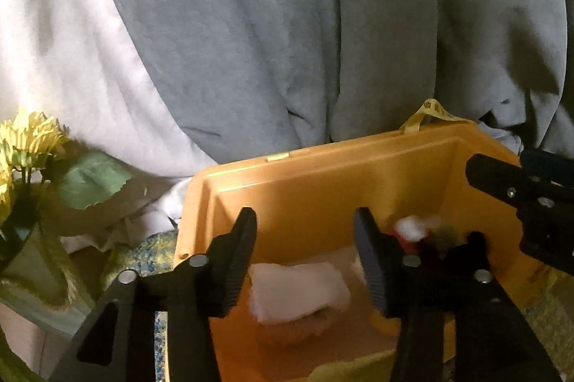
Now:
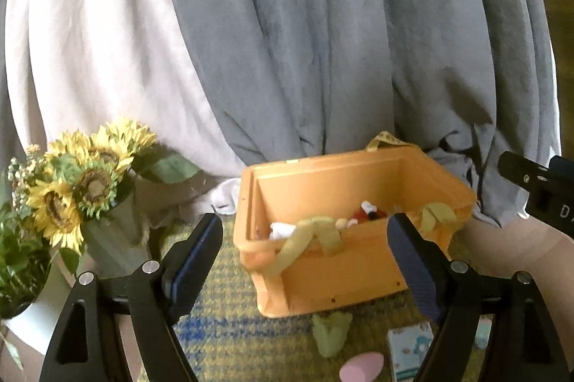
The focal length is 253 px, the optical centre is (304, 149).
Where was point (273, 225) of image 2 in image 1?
[252, 269]
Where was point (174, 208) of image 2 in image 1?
[119, 225]
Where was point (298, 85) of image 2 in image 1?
[281, 16]
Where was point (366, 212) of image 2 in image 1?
[410, 238]
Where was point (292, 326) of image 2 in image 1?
out of view
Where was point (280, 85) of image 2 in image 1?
[249, 18]
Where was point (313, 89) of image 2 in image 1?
[309, 24]
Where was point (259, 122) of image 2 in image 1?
[214, 87]
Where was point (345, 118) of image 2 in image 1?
[368, 74]
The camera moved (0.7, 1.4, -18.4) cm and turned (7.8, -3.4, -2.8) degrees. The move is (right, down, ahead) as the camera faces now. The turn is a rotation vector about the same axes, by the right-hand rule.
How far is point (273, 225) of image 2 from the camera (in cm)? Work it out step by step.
Match in image 1: (252, 269)
Lens distortion: too large to triangulate
Depth by eye ≈ 37.2 cm
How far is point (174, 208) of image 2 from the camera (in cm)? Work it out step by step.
Match in image 1: (119, 225)
Lens distortion: too large to triangulate
Depth by eye ≈ 48.5 cm
